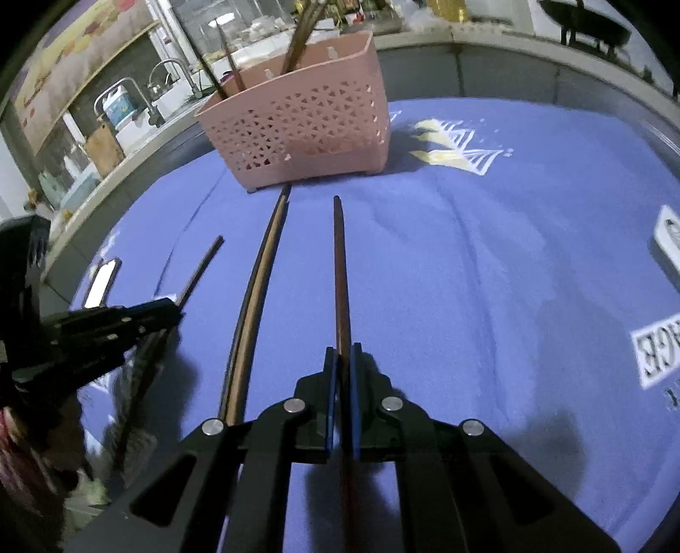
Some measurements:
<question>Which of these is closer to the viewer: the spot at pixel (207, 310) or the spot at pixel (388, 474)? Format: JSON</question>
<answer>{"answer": "spot at pixel (388, 474)"}</answer>
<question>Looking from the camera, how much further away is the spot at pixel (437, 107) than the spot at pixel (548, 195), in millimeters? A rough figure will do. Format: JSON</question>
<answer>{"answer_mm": 134}</answer>
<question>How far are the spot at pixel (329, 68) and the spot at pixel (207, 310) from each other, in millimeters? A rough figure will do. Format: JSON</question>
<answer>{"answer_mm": 196}</answer>
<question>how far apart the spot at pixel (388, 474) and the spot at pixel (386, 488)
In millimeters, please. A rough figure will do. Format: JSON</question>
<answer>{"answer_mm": 8}</answer>
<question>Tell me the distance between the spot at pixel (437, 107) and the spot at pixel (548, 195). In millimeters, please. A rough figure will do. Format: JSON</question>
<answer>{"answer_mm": 226}</answer>
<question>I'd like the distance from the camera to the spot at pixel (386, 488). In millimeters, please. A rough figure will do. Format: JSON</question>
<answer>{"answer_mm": 91}</answer>
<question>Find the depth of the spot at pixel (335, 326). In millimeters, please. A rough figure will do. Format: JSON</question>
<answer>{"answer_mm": 140}</answer>
